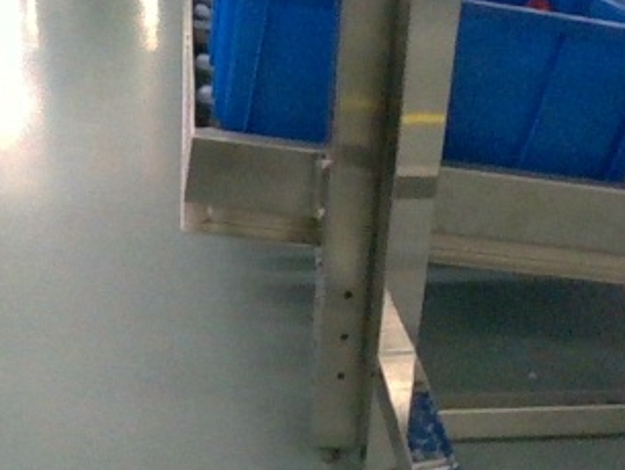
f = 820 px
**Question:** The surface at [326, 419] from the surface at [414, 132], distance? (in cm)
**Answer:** About 36.0 cm.

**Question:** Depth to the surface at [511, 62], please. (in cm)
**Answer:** Approximately 85.7 cm.

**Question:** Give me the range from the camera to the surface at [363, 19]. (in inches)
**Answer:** Maybe 28.0 in.

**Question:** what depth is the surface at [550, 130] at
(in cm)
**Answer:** The camera is 90.0 cm from the surface at [550, 130].

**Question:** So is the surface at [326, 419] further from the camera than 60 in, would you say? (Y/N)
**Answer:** N.

